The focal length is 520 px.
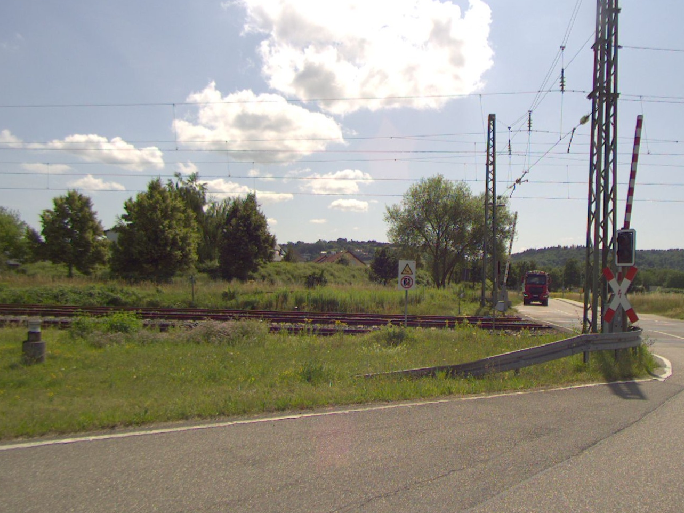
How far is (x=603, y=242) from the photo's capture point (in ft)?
43.3

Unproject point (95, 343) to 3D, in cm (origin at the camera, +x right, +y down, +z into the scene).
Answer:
(-587, 201, 1298)

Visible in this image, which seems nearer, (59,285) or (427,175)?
(59,285)

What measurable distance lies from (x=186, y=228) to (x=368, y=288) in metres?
17.8

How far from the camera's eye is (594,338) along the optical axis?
9.67 meters

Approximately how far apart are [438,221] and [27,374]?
165ft

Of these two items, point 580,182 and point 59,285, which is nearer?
point 580,182

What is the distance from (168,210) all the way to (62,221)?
9642 mm

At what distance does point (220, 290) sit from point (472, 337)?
22.6 m

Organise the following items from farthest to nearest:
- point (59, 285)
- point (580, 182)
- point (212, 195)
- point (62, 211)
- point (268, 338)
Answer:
point (212, 195), point (62, 211), point (59, 285), point (268, 338), point (580, 182)

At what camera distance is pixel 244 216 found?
49.7 meters

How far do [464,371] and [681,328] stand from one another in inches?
605

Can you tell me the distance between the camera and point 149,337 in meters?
14.4

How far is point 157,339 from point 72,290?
71.7 feet

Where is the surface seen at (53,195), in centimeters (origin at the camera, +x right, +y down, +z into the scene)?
(-2341, -474, 4505)

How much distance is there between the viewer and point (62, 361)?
975 centimetres

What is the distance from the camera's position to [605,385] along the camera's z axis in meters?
7.66

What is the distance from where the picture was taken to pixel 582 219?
1350 cm

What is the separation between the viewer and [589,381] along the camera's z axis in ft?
26.4

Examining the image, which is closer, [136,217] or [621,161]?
[621,161]

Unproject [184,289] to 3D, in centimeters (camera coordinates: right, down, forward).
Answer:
(-938, 194, 3223)

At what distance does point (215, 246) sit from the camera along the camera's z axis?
54.1 m

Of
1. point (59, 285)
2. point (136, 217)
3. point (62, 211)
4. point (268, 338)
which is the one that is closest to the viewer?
point (268, 338)
